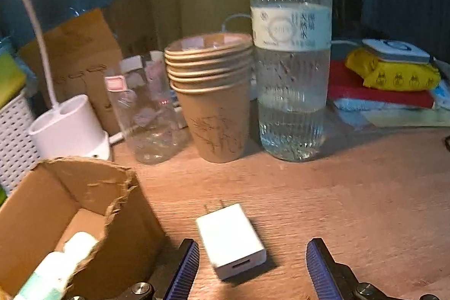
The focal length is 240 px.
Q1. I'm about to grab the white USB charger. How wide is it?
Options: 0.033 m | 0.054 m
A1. 0.033 m

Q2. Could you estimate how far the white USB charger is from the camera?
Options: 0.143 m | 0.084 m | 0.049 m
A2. 0.143 m

